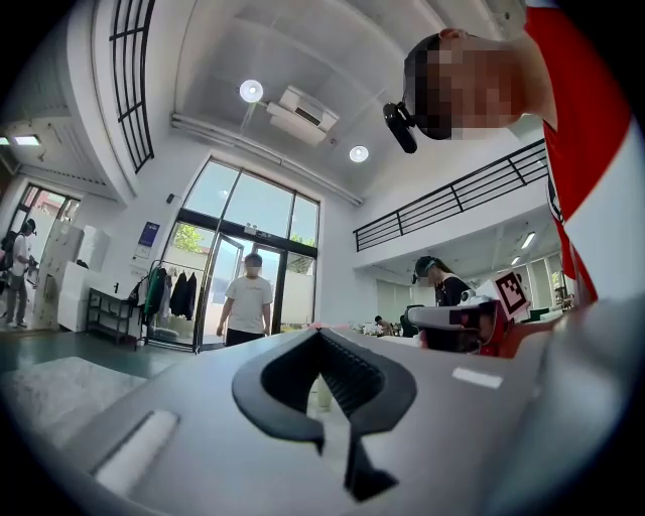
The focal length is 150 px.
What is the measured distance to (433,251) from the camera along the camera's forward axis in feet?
11.750

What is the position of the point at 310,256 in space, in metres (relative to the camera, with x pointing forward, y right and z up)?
(4.223, -0.240, -0.041)

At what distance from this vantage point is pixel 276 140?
404.7 centimetres

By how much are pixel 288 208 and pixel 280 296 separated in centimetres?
252.8

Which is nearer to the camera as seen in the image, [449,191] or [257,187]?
[449,191]

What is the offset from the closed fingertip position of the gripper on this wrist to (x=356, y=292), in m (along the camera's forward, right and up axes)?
(4.433, 1.128, -1.117)

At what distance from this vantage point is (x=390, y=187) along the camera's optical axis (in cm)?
430.2

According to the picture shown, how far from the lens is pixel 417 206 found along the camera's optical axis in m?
3.492

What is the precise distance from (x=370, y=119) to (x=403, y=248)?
3.872 meters

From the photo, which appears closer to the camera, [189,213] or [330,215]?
[189,213]

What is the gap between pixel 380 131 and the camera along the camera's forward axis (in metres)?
3.760

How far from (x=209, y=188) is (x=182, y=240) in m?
1.422

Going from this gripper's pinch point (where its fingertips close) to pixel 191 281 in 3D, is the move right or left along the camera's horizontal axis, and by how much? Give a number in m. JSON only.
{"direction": "left", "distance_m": 2.126}

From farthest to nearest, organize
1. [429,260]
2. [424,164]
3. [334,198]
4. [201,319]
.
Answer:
[334,198] → [424,164] → [201,319] → [429,260]

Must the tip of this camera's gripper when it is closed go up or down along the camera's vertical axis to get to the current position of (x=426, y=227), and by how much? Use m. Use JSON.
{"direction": "up", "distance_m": 0.707}

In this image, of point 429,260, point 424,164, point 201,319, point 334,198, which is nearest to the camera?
point 429,260

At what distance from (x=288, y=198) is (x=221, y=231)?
225.1 centimetres

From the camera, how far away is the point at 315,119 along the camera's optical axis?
8.549 ft

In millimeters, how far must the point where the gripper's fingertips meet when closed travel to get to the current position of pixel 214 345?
3514

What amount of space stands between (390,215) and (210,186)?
4.839m

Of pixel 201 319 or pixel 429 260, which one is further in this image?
pixel 201 319

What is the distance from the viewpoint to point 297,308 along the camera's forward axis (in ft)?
11.814

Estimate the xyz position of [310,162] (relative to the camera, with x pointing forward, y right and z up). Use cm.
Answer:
(466.1, -28.8, 312.1)

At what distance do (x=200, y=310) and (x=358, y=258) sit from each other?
170.87 inches

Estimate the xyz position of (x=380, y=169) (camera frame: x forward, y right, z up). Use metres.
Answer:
(4.766, 2.163, 3.031)

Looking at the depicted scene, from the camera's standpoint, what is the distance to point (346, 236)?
193.38 inches

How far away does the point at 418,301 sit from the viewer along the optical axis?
6.453 meters
